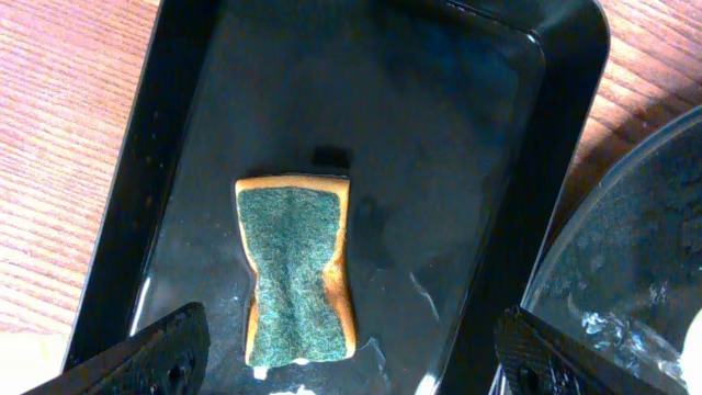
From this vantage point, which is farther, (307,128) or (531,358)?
(307,128)

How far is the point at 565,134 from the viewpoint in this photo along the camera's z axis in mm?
167

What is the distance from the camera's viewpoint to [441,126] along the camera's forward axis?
19.4 cm

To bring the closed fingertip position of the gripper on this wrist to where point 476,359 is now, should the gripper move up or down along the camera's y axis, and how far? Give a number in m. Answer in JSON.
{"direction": "down", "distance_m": 0.050}

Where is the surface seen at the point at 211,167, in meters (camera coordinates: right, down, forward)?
(-0.075, -0.016, 0.185)

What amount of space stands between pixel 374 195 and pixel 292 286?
64 mm

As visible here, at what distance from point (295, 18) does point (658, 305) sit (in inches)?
10.26

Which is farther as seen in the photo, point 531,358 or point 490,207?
point 490,207

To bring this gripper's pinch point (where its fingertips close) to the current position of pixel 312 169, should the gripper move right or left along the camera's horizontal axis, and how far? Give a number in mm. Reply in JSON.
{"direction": "left", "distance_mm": 22}

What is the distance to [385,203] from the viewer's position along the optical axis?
0.20m

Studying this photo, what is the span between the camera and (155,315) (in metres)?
0.19

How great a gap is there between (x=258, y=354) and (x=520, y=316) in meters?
0.13

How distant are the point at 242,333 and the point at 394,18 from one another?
187 millimetres

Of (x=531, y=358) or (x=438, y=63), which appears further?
(x=438, y=63)

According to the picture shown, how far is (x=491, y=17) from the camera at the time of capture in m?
0.19

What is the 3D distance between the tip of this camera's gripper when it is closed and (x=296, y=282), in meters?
0.08

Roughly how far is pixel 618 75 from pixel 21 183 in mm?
327

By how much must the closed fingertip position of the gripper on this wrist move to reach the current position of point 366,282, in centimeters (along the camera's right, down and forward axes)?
(0.8, 1.3, 10.2)

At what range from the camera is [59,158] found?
180mm

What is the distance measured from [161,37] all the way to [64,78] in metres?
0.07

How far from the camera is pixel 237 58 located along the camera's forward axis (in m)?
0.18

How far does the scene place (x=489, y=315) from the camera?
183 millimetres

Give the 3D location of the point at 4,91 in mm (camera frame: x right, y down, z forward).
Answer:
(-173, -53, 175)

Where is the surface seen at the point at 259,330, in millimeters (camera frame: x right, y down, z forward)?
(-46, 64, 170)

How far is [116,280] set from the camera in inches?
6.66
